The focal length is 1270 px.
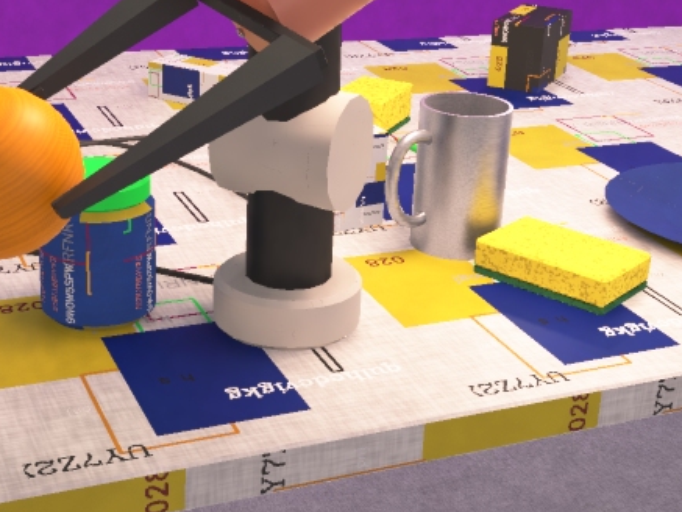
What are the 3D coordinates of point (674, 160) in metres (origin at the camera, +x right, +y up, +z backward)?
(0.327, 0.094, -1.233)

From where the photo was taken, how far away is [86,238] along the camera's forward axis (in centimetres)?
79.5

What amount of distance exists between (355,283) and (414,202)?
16.6cm

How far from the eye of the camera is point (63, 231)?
79.6cm

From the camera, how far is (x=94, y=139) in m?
1.184

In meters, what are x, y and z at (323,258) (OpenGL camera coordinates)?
(-0.011, -0.001, -0.819)

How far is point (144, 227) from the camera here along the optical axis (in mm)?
814

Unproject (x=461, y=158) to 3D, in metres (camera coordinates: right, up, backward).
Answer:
(0.089, 0.072, -0.936)

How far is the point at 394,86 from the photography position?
127.7cm

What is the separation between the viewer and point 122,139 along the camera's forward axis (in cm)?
119.3

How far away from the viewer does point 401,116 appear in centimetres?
128.1

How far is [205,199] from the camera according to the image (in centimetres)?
106.5

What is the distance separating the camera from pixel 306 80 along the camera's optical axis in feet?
1.767
